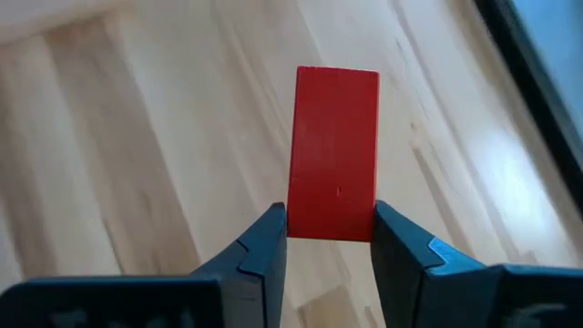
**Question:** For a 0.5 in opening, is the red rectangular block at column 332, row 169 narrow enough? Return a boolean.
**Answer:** False

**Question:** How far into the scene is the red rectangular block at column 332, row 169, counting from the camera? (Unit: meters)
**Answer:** About 0.103 m from the camera.

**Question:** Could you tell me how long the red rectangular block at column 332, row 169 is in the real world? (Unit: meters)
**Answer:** I'd guess 0.061 m.

